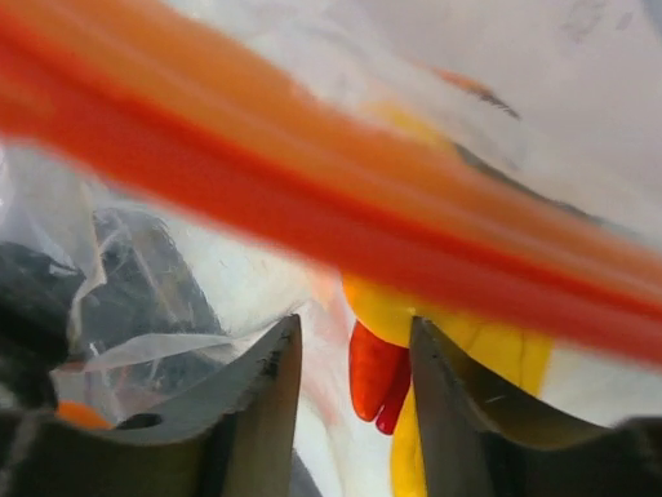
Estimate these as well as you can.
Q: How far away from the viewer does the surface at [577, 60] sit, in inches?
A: About 10.3 in.
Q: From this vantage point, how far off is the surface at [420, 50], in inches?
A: That's 12.4 in.
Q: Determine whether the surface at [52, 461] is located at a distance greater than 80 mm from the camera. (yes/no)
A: No
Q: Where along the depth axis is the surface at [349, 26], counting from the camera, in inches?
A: Its depth is about 13.6 in.
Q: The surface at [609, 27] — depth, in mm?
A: The depth is 252 mm.
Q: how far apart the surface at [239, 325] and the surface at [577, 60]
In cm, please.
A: That's roughly 29.2 cm.
